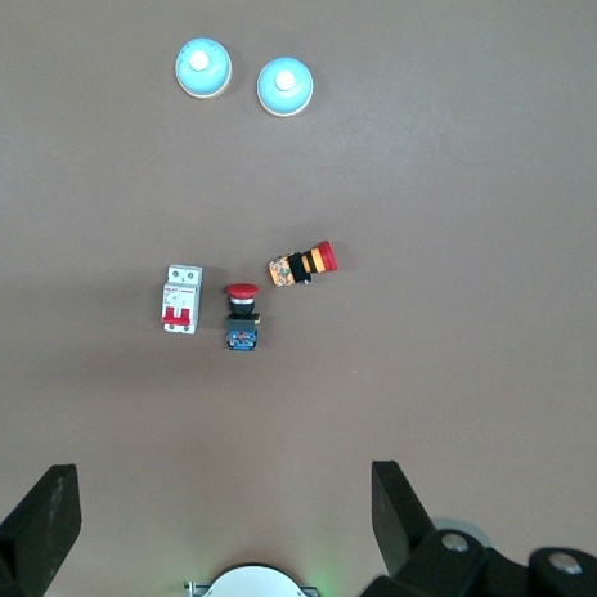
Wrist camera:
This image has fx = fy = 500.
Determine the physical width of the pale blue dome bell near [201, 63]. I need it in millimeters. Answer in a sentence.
The real width of the pale blue dome bell near [201, 63] is roughly 61 millimeters.

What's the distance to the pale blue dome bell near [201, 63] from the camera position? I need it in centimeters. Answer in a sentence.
The pale blue dome bell near [201, 63] appears at a camera distance of 53.4 centimeters.

